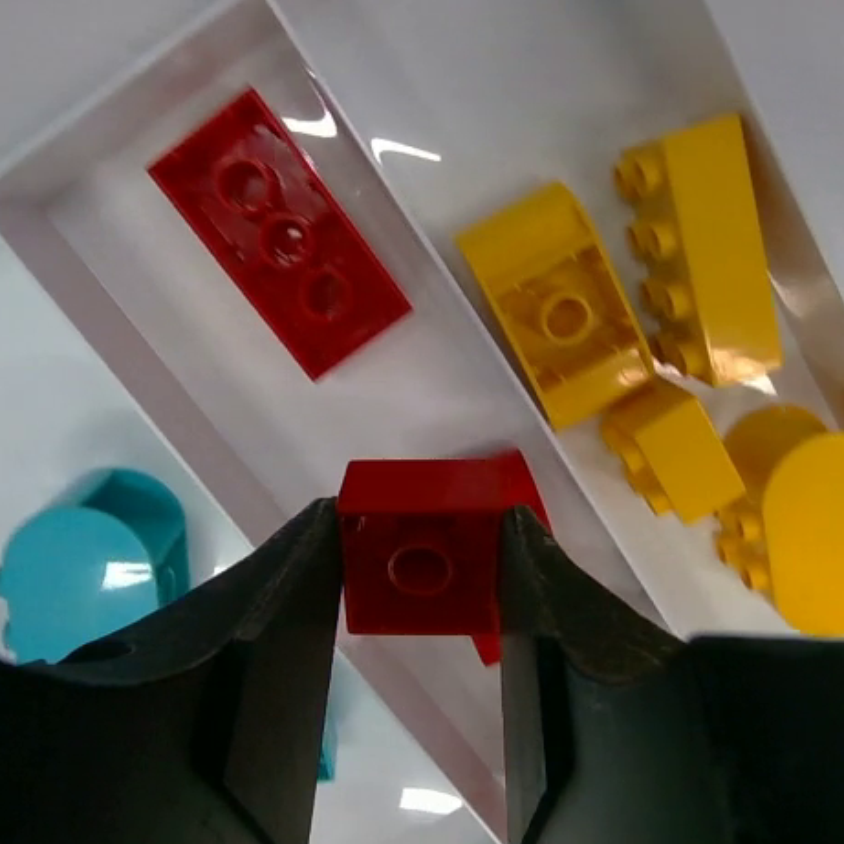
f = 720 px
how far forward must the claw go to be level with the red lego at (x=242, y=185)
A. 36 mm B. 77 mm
B. 77 mm
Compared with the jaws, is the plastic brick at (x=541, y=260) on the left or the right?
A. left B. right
B. right
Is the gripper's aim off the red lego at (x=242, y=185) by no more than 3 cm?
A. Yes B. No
B. No
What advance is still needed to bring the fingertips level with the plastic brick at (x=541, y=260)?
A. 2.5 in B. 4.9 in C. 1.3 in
A. 2.5 in
